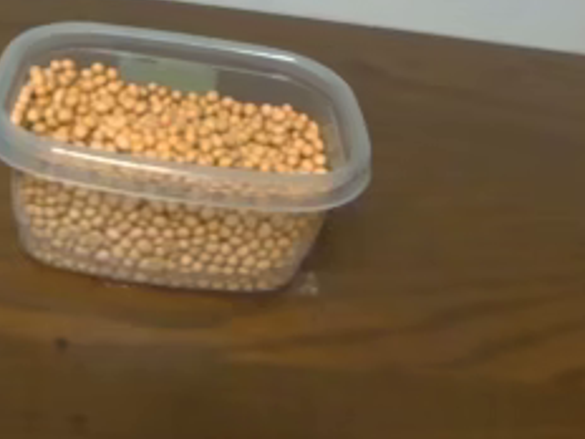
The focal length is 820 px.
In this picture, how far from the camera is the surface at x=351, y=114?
about 36.0 cm
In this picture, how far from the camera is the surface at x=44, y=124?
about 32.9 cm
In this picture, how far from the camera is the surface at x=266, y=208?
about 30.9 cm
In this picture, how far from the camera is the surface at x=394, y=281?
about 39.1 cm
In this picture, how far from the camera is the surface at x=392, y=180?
about 45.9 cm
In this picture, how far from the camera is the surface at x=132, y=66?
about 37.9 cm
